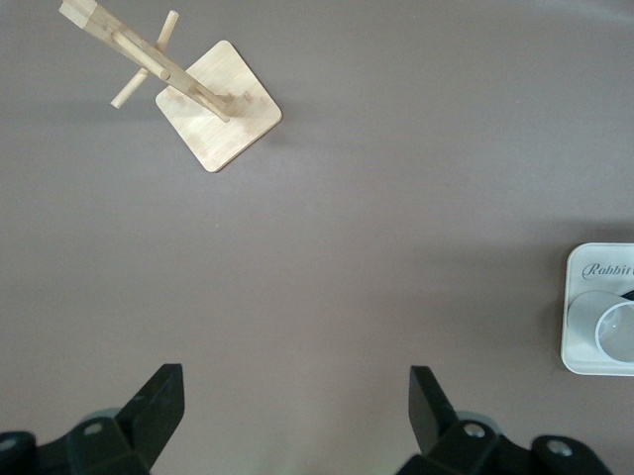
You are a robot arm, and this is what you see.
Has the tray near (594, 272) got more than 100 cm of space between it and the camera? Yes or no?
no
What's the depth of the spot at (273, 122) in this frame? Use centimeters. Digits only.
64
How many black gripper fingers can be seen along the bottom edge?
There are two black gripper fingers.
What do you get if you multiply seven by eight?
Seven times eight is 56.
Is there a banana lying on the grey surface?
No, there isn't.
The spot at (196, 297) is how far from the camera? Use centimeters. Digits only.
69
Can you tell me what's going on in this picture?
A robot gripper's two black fingers point toward a plain grey surface with a wooden peg stand at the upper left and a white cup on a white tray at the right edge.
